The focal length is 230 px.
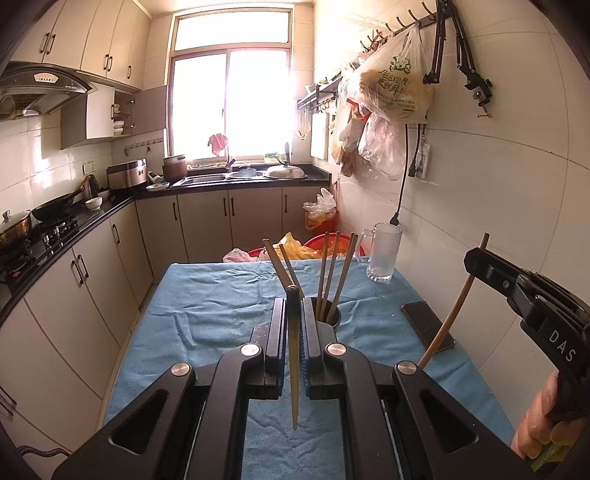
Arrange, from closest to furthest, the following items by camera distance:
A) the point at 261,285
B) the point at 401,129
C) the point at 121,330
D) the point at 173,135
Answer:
the point at 261,285 < the point at 401,129 < the point at 121,330 < the point at 173,135

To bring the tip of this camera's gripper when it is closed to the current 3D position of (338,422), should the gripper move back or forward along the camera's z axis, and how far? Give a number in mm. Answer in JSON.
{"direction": "forward", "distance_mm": 137}

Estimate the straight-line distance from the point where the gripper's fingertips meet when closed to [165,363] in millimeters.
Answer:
370

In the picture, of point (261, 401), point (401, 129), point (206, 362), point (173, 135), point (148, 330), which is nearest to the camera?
point (261, 401)

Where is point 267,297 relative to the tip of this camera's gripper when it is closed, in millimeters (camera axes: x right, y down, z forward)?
(-63, 91, 415)

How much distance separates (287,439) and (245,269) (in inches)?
19.04

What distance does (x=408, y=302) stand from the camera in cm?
52.9

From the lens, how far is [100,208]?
41.96 inches

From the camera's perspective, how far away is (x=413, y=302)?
515 millimetres

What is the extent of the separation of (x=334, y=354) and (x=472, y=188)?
24.31 inches

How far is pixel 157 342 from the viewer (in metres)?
0.378

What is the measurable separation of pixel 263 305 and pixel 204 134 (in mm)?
1931

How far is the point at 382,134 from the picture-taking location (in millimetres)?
716

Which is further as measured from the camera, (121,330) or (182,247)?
(182,247)

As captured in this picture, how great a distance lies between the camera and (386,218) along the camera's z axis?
90.6 centimetres

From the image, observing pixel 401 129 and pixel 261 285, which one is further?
pixel 401 129

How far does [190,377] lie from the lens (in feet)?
0.207

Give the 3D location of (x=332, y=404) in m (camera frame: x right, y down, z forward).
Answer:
(0.063, 0.256, 0.299)

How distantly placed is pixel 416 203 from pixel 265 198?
41.84 inches

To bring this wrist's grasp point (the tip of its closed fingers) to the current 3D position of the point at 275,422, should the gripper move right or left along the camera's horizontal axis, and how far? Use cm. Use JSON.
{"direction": "left", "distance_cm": 2.7}

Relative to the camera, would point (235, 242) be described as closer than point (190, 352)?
No

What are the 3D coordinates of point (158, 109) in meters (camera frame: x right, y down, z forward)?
(-1.237, -1.244, 1.517)

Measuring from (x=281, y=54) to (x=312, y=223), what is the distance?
1700mm

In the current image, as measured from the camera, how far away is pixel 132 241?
131.9 cm

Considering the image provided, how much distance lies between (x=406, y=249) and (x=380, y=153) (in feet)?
1.213

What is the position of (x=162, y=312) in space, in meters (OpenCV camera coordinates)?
(-0.313, 0.158, 0.460)

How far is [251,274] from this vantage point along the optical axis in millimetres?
635
